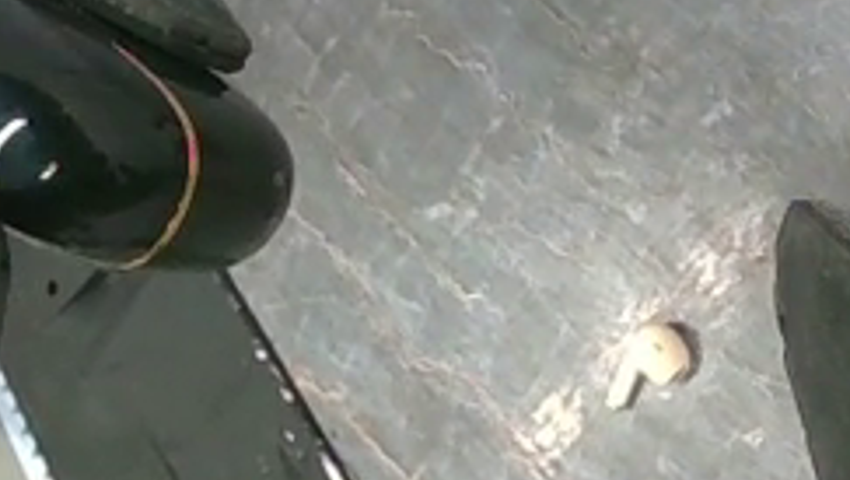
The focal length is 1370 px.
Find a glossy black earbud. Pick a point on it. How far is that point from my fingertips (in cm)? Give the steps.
Where the fingertips would meet: pixel (388, 243), depth ≈ 14.9 cm
Glossy black earbud: pixel (106, 152), depth ≈ 14.8 cm
Forward = object depth - fingertip depth = 14.8 - 14.9 = -0.1 cm
Right of the fingertips ≈ -3.1 cm
Down from the fingertips ≈ -1.0 cm
Total distance = sqrt(forward^2 + right^2 + down^2) = sqrt((-0.1)^2 + (-3.1)^2 + (-1.0)^2) = 3.3 cm
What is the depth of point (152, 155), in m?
0.15
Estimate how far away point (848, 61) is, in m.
0.39
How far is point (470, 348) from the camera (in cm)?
44.8
